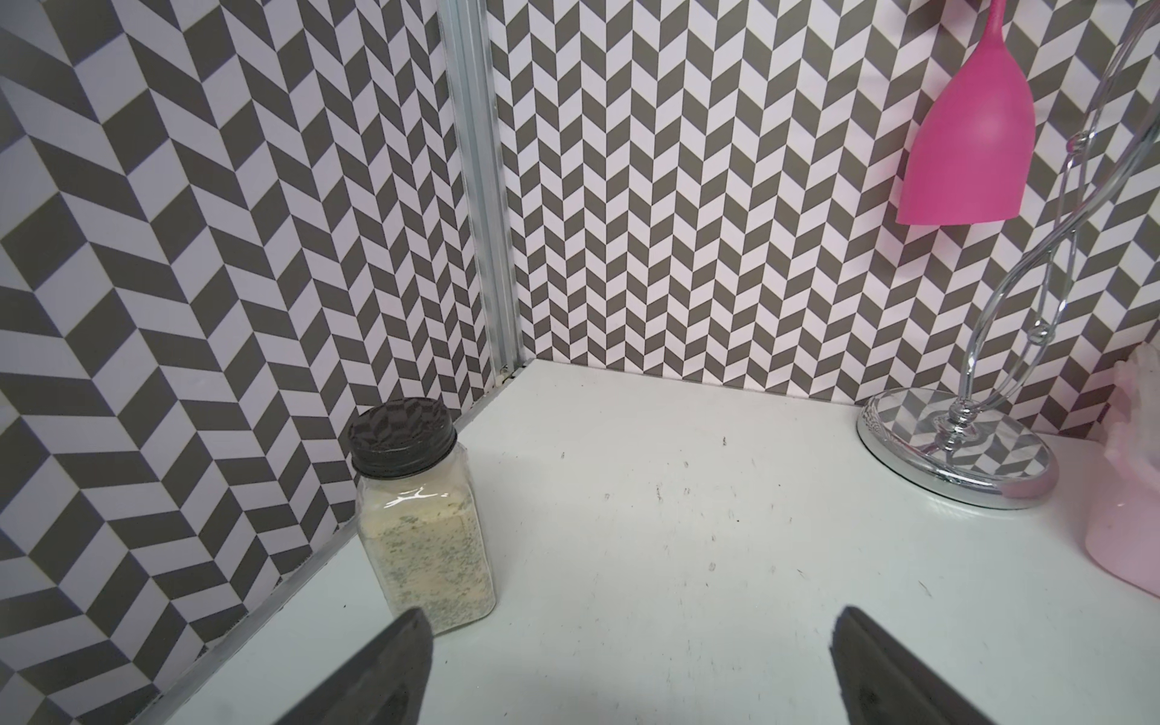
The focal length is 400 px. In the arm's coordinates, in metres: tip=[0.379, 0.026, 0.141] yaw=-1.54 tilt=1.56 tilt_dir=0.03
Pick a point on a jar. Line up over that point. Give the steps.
Jar: pixel (424, 514)
Spot straight below the gripper: below the image
Gap right in the image ≈ -0.082 m
Gap up in the image ≈ 0.079 m
Image right, in the arm's axes = (cos(yaw), sin(yaw)) = (cos(-1.54), sin(-1.54)) = (0.031, -1.000)
Image up, in the arm's axes = (-sin(yaw), cos(yaw)) = (1.000, 0.031)
Move = gap right · image right + gap up · image up = -0.082 · (0.031, -1.000) + 0.079 · (1.000, 0.031) = (0.076, 0.084) m
New position = tip + move = (0.379, 0.026) + (0.076, 0.084) = (0.455, 0.110) m
Distance to move = √(0.076² + 0.084²) = 0.113 m
Already lined up (within 0.02 m)? 0.113 ≥ 0.02, so no
